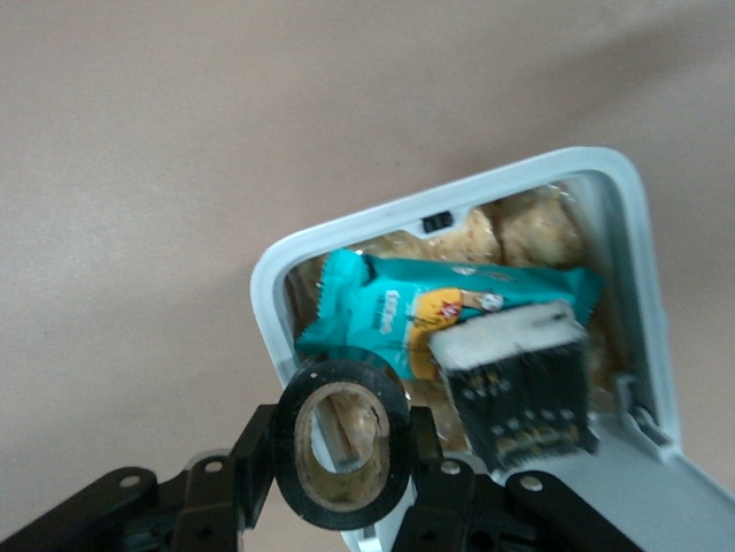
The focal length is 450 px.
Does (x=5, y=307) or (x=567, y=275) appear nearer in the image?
(x=567, y=275)

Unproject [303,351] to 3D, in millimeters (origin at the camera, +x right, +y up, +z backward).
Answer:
(-27, -28, -178)

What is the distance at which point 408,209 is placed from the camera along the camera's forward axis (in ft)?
0.529

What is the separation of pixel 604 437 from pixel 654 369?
40mm

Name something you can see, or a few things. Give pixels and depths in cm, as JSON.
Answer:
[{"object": "tape roll", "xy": [345, 444], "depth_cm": 16.5}, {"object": "teal snack wrapper", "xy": [448, 315], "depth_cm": 17.7}]

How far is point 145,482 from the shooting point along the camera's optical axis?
0.108m

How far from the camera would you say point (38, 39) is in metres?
0.249

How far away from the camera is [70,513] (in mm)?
96

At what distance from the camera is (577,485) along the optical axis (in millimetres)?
181

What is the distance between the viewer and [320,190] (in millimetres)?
272

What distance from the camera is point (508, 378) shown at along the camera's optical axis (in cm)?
15.7

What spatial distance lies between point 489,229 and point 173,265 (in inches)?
7.53

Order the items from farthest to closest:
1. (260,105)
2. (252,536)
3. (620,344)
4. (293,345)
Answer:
(252,536) → (260,105) → (620,344) → (293,345)

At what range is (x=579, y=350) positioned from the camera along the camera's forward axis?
0.153 metres

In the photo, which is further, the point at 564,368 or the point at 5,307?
the point at 5,307

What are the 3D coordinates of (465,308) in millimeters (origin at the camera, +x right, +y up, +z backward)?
(37, -11, -177)

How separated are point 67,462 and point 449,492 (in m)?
0.306

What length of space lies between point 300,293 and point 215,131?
0.129 metres
